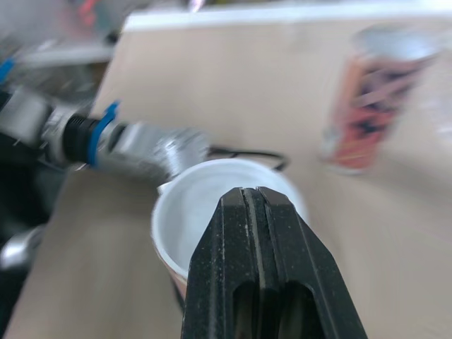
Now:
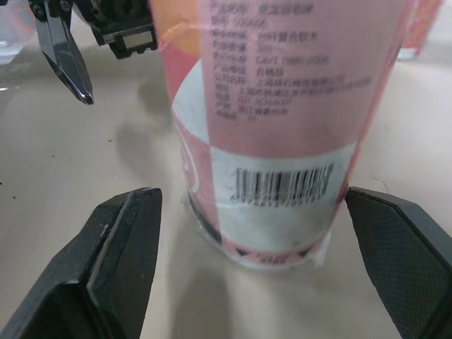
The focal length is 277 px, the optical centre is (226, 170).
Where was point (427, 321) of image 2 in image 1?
out of view
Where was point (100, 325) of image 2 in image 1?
on the gripper
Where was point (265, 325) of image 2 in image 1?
out of view
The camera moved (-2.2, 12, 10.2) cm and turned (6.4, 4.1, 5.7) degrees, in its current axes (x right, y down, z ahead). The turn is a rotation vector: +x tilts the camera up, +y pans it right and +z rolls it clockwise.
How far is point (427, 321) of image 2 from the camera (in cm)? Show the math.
Same point in image 1: out of view, so can't triangulate
Depth by eye ≈ 6.2 cm
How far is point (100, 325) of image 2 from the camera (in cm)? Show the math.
Same point in image 1: it moves with the camera, so can't triangulate
Depth by eye ≈ 5.7 cm
